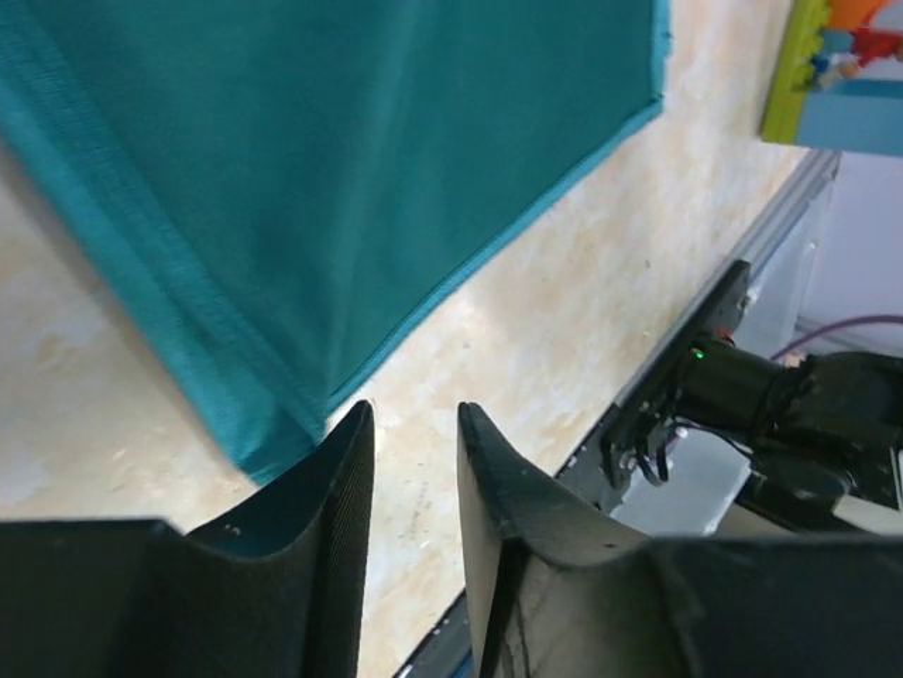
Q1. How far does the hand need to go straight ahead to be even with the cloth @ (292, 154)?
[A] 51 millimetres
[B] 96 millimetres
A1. A

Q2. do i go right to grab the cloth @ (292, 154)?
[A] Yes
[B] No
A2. B

